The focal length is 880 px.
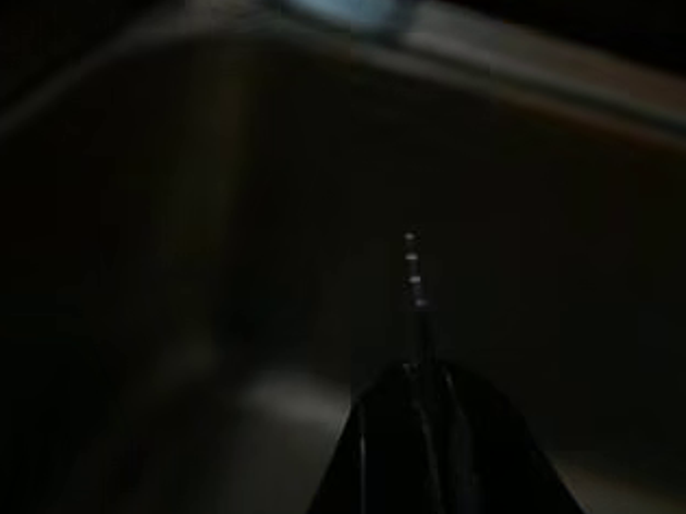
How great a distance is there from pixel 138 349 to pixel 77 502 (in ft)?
0.218

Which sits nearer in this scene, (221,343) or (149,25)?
(149,25)

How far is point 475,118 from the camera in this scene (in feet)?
1.139

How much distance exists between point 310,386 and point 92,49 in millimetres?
199

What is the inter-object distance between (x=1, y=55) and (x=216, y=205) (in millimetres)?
116

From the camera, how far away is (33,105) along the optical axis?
258mm

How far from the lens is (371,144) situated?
0.356 meters

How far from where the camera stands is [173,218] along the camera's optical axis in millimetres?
345

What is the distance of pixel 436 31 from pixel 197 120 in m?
0.102

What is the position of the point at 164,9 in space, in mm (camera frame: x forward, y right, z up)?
(320, -65, 90)

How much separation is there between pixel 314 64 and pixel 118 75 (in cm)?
8.0

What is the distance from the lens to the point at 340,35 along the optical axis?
34.5 centimetres

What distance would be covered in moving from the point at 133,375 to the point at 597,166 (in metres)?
0.214

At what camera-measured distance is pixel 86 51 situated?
28.3 centimetres

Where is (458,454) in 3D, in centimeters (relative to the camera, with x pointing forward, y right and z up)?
(8.5, 1.1, -1.9)

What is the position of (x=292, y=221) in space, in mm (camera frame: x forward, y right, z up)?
(370, -21, 15)

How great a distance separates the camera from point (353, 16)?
348 millimetres

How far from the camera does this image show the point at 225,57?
327 millimetres

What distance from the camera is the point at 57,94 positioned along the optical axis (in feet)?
0.879
